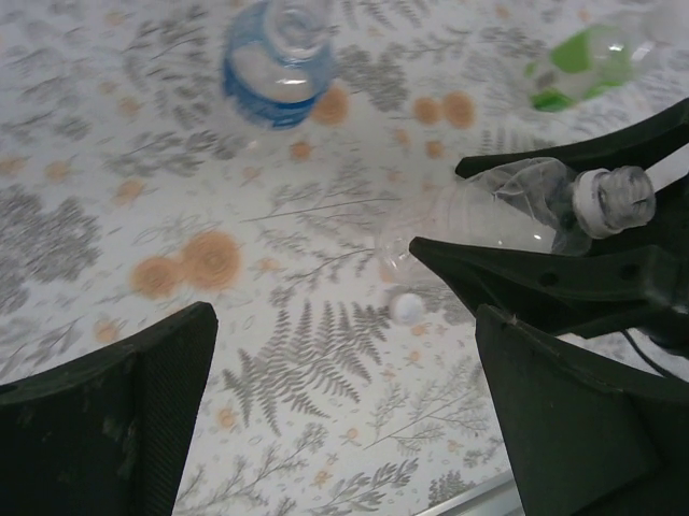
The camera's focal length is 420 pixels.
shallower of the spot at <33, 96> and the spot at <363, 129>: the spot at <33, 96>
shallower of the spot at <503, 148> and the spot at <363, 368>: the spot at <363, 368>
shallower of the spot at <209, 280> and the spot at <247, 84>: the spot at <247, 84>
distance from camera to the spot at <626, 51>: 371 mm
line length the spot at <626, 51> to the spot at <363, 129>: 243 mm
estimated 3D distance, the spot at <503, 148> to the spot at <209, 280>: 334 mm
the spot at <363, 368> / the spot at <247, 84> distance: 247 mm
